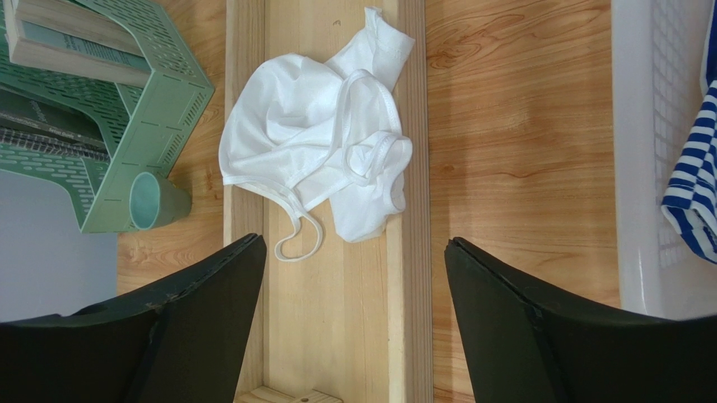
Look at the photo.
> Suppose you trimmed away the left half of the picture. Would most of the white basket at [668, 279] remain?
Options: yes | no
yes
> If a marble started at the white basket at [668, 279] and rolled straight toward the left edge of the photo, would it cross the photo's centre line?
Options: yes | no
yes
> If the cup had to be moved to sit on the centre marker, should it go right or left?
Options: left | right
right
